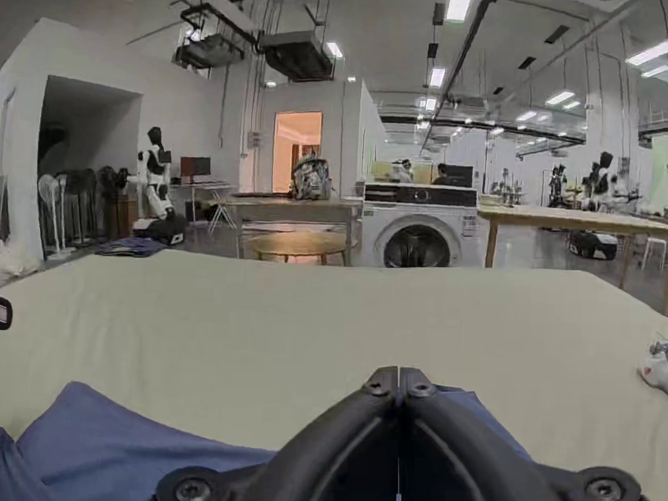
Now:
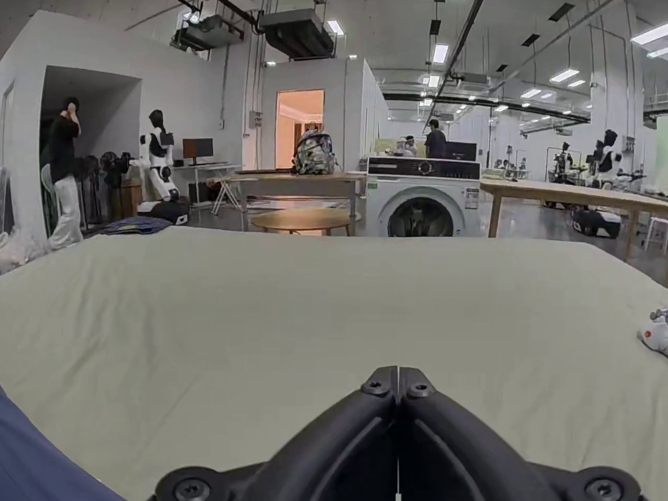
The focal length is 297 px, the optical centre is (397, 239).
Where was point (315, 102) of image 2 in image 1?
[313, 124]
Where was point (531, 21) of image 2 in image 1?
[527, 43]
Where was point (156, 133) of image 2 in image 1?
[154, 150]
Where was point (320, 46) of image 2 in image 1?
[318, 68]
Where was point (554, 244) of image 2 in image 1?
[553, 274]
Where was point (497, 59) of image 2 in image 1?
[494, 82]
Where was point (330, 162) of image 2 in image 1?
[326, 187]
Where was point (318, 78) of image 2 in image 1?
[316, 100]
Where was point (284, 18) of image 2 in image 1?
[284, 39]
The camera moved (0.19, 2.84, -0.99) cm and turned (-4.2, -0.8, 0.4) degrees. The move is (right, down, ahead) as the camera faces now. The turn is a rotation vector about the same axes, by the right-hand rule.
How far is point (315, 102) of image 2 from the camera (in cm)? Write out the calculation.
Match in image 1: (313, 124)
Lens distortion: too large to triangulate
Depth ≈ 629.2 cm
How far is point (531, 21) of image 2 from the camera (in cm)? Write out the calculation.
Match in image 1: (527, 43)
Lens distortion: too large to triangulate
Depth ≈ 637.2 cm
